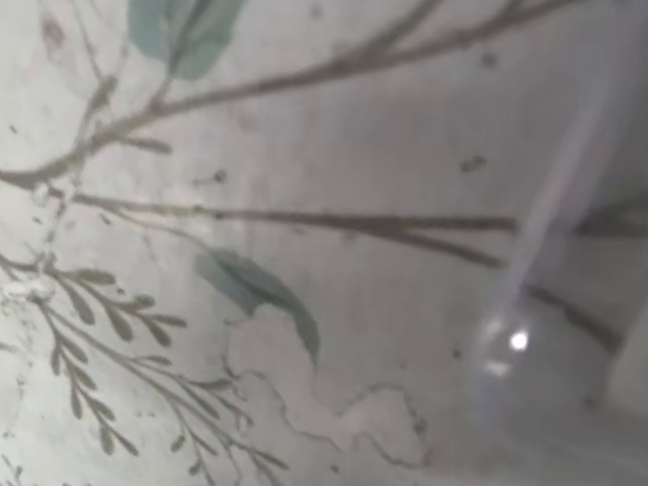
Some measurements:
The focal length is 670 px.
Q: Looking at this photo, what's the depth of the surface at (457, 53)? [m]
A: 0.080
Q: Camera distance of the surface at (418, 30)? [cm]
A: 8.0
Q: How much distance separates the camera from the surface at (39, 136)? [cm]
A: 9.6
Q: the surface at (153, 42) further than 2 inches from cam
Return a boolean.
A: True
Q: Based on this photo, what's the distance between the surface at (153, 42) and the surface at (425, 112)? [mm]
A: 34
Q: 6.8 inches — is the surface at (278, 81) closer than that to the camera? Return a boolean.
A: True
